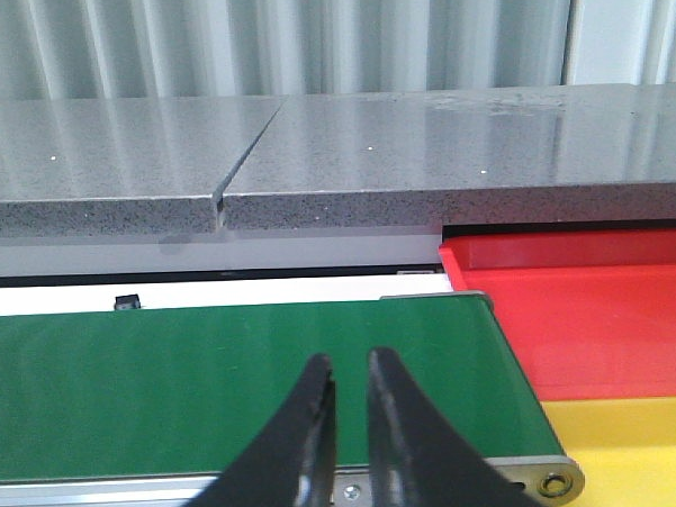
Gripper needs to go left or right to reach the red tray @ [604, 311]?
Right.
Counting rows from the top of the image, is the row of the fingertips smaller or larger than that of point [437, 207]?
The row number is larger for the fingertips.
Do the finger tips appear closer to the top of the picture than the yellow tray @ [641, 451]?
Yes.
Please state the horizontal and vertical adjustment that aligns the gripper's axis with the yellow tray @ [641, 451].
Move the gripper 173 mm to the right and 162 mm down.
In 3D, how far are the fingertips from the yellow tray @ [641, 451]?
I'd put it at 290 mm.
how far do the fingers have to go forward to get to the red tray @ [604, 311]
About 323 mm along the axis.
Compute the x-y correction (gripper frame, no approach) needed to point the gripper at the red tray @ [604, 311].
To center the red tray @ [604, 311] on the tool axis, the gripper moves 218 mm to the right and 152 mm down.
